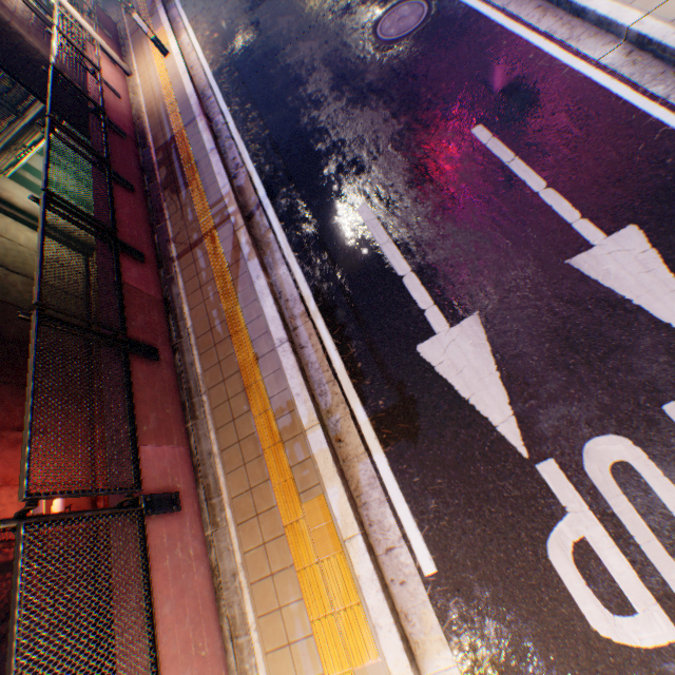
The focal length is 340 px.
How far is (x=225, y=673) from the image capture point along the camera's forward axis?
12.7 ft

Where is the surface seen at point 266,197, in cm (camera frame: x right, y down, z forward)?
(-144, -283, 682)

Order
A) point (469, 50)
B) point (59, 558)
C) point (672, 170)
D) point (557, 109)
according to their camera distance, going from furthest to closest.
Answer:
point (59, 558) → point (469, 50) → point (557, 109) → point (672, 170)

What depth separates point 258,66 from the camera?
8.62 m

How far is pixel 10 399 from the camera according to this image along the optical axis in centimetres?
1302

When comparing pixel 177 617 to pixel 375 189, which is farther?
pixel 375 189

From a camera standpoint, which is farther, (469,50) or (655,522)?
(469,50)

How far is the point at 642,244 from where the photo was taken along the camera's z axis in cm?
386

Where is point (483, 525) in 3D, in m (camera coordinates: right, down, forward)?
(1.56, 2.01, 3.61)

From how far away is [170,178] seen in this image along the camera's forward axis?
8.18m

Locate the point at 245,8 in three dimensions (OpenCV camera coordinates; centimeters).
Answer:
(-275, -978, 1005)

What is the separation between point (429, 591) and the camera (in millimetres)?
3609

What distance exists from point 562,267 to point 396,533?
3756 mm

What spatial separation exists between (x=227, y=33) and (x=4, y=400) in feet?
49.4

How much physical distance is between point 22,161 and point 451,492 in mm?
24762

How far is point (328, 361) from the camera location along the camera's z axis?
502cm

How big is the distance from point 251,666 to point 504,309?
16.9ft

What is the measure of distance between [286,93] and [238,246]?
4181 millimetres

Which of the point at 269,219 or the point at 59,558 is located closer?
the point at 269,219

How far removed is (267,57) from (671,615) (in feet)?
39.5

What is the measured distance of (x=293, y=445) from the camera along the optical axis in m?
4.57

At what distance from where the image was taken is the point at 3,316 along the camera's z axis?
1443 centimetres

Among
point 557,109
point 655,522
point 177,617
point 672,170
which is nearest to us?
point 655,522
